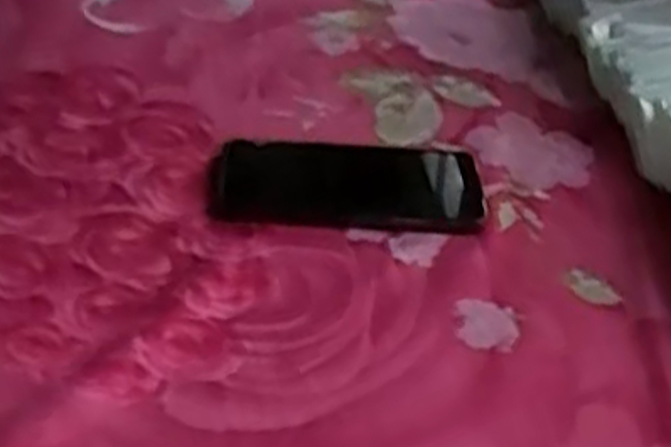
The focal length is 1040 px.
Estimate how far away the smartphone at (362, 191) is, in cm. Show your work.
Edge pixels: (207, 181), (483, 193)
Physical size across the line of sight: about 17.3 cm
Size in the image = sqrt((483 - 207)^2 + (193 - 181)^2) = 276 px
Depth = focal length * physical size / size in the image = 1040 * 17.3 / 276 = 65.2 cm
